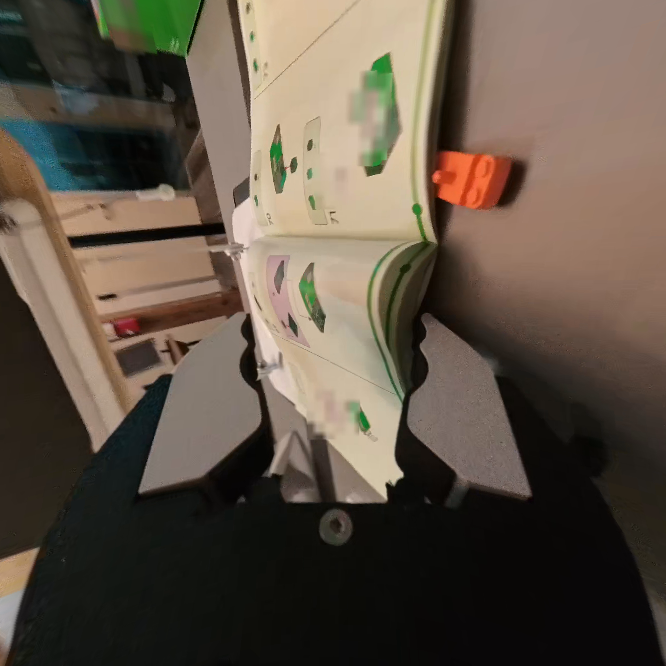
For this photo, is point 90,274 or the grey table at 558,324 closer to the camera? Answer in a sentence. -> Depth-wise, of point 90,274 and the grey table at 558,324, the nearer is the grey table at 558,324.
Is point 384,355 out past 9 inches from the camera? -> No
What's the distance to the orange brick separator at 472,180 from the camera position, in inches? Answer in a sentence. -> Judging by eye, the orange brick separator at 472,180 is 4 inches from the camera.
